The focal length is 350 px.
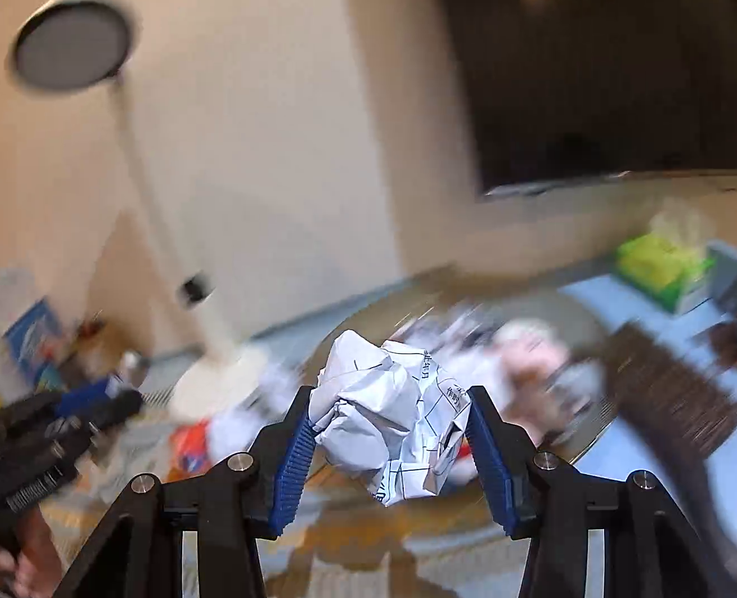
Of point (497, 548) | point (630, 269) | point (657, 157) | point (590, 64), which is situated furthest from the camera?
point (630, 269)

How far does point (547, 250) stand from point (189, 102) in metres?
0.561

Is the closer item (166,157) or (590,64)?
(590,64)

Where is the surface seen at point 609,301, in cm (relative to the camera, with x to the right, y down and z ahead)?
(32.5, 0.3, 38.8)

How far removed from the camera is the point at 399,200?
44.2cm

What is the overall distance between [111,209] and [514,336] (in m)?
0.558

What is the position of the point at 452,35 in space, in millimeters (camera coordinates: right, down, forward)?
(80, -265, 264)

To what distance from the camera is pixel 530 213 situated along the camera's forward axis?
1.491 feet

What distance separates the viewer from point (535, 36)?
258 mm

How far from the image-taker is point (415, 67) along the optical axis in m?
0.360

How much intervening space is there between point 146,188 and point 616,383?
0.606m

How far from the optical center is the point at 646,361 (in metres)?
0.253

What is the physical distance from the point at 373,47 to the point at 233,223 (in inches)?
11.61

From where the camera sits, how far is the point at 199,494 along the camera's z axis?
0.212 ft

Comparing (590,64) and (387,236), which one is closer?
(590,64)

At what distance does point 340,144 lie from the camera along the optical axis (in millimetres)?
404

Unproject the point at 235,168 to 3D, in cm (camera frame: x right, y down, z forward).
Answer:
(-17.6, -16.9, 40.7)

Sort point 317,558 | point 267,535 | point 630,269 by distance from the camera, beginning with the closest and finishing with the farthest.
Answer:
point 267,535
point 317,558
point 630,269

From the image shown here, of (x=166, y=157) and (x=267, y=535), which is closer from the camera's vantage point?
(x=267, y=535)

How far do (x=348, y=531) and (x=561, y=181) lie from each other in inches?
15.90

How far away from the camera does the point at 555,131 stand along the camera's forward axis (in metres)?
0.305

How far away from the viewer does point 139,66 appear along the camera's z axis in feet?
1.046

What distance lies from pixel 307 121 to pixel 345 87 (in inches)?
2.56
